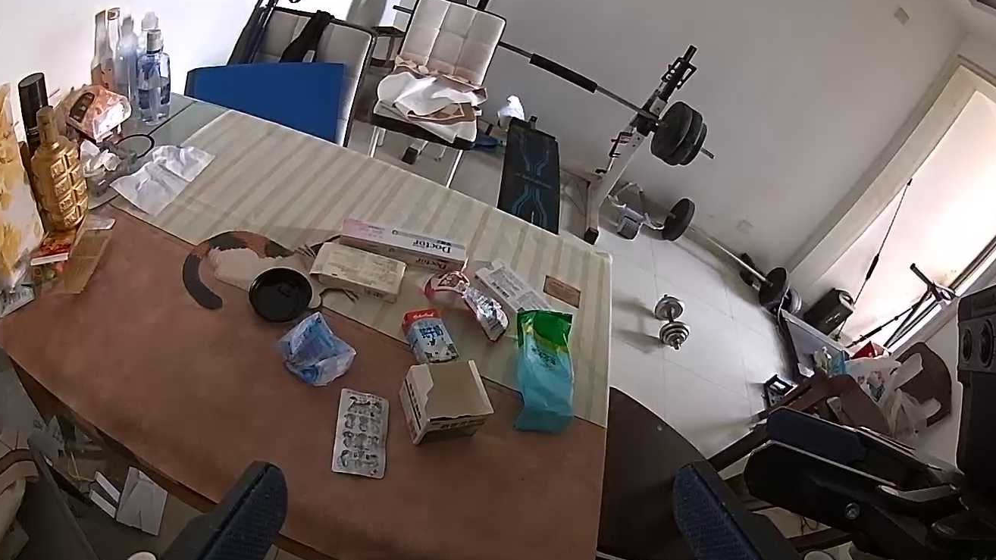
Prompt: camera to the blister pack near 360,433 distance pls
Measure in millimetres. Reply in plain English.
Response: The blister pack near 360,433 has a depth from the camera of 554 millimetres.

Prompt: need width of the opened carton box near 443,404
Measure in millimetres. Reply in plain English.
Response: The physical width of the opened carton box near 443,404 comes out to 105 millimetres.

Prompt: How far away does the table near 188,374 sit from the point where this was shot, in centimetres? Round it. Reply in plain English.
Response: The table near 188,374 sits 51 centimetres from the camera.

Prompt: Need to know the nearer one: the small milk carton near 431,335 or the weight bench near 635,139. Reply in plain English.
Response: Depth-wise, of the small milk carton near 431,335 and the weight bench near 635,139, the nearer is the small milk carton.

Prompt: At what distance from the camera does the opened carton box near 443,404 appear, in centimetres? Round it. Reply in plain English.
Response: The opened carton box near 443,404 lies at roughly 54 centimetres from the camera.

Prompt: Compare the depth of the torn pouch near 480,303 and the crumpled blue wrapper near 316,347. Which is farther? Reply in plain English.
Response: Of the pair the torn pouch near 480,303 and the crumpled blue wrapper near 316,347, the one farther out is the torn pouch.

